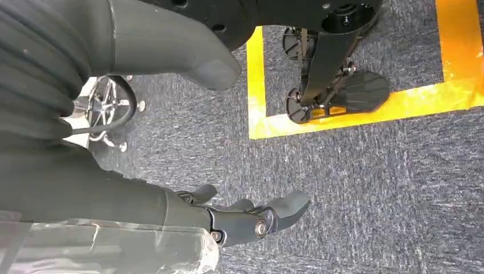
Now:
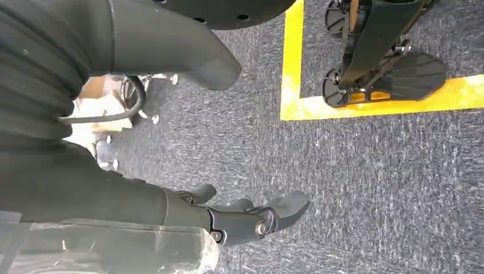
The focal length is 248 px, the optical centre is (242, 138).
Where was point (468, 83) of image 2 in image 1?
[408, 95]
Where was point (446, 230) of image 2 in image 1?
[407, 227]
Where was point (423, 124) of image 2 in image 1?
[377, 133]
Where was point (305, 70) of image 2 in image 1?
[269, 90]
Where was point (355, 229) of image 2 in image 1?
[329, 237]
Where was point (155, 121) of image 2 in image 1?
[123, 149]
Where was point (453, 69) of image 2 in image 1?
[394, 84]
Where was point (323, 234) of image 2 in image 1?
[300, 246]
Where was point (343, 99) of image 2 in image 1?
[306, 115]
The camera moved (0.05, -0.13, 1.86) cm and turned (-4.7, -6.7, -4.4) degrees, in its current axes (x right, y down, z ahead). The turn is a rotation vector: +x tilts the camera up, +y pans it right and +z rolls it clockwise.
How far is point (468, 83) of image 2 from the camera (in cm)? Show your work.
Match in image 1: (408, 95)
Lens distortion: small
Corrected for the turn = (408, 95) rotated by (4.7, 6.7, 4.4) degrees = (461, 84)
Disparity in x = 461 − 468 = -7 px, too small to triangulate
Estimated depth ≈ 47.5 cm
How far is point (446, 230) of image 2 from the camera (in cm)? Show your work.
Match in image 1: (407, 227)
Lens distortion: small
Corrected for the turn = (407, 227) rotated by (4.7, 6.7, 4.4) degrees = (439, 225)
Disparity in x = 439 − 446 = -7 px, too small to triangulate
Estimated depth ≈ 47.6 cm
